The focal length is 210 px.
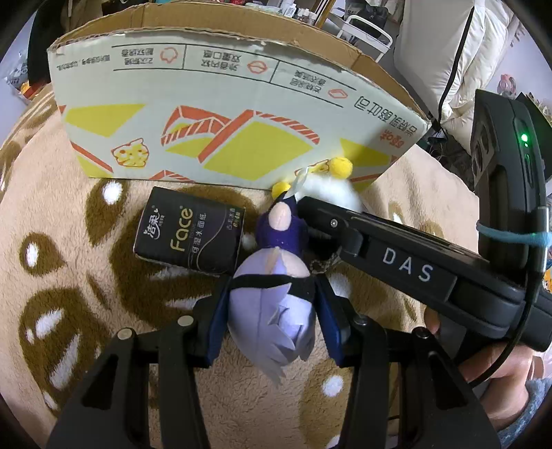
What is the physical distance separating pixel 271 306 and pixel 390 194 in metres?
0.228

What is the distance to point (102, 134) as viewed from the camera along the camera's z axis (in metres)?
0.088

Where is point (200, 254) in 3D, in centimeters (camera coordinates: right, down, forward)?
(-4.1, 1.6, 11.6)

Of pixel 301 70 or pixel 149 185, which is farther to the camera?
pixel 149 185

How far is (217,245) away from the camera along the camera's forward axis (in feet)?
0.397

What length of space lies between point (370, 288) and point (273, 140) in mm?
150

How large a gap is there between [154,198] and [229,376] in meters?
0.123

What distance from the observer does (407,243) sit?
6.5cm

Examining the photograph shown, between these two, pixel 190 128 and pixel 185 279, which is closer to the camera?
pixel 190 128

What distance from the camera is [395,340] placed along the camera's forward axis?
65 mm

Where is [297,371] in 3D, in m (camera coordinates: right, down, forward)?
(0.018, 0.105, 0.126)

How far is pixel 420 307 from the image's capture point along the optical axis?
18.8 centimetres

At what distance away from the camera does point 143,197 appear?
0.132m

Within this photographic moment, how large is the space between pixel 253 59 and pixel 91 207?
14.3 cm

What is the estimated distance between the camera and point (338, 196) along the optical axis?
0.135 m

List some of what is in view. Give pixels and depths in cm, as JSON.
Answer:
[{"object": "purple doll", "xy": [272, 304], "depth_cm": 8.3}, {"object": "black tissue pack", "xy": [189, 235], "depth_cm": 11.7}, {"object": "cardboard box", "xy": [206, 114], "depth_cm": 9.7}]

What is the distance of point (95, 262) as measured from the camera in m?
0.103

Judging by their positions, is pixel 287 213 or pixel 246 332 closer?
pixel 246 332
